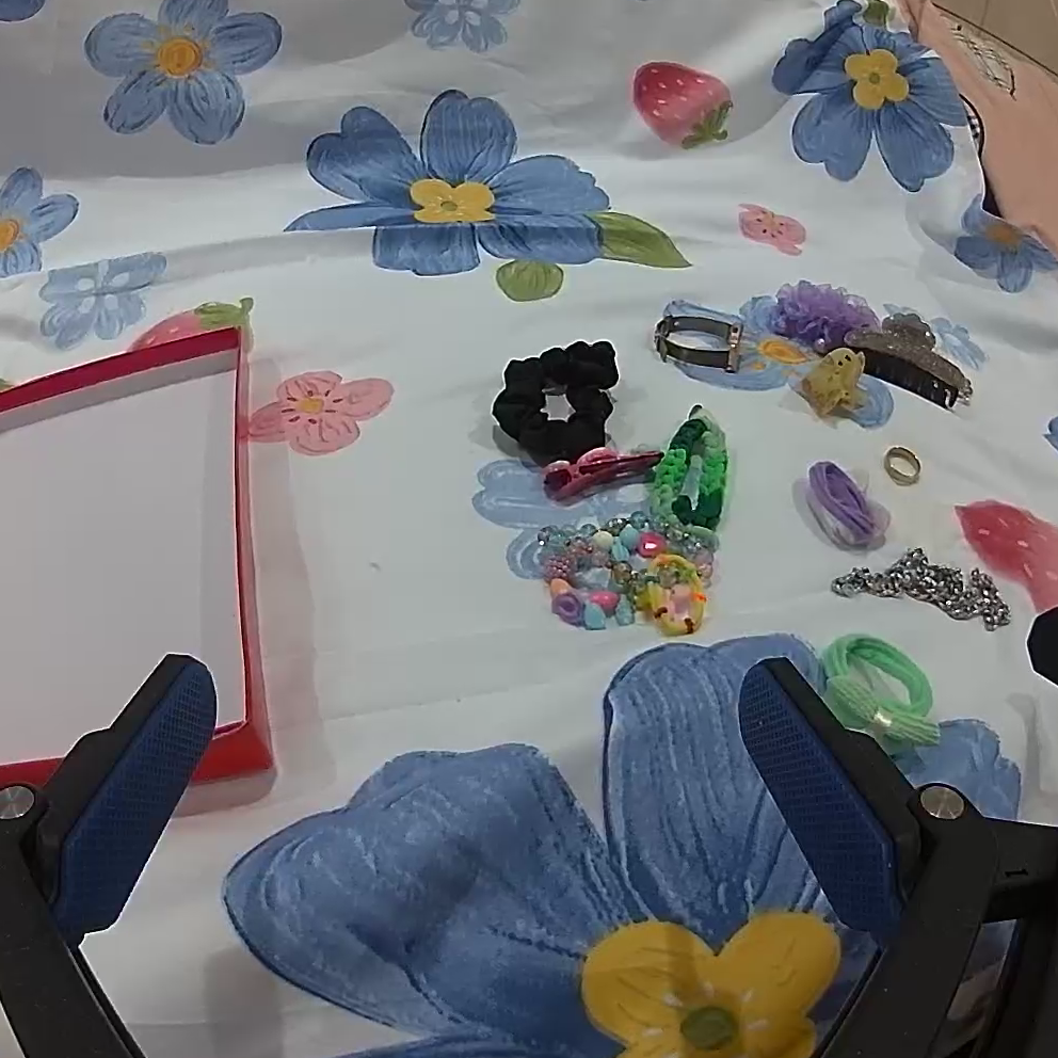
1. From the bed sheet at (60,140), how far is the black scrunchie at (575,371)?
Close to 20.3 inches.
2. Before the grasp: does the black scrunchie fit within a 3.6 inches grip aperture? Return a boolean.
True
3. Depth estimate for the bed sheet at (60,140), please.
Looks like 17.9 inches.
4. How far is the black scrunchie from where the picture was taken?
Maybe 13.1 inches.
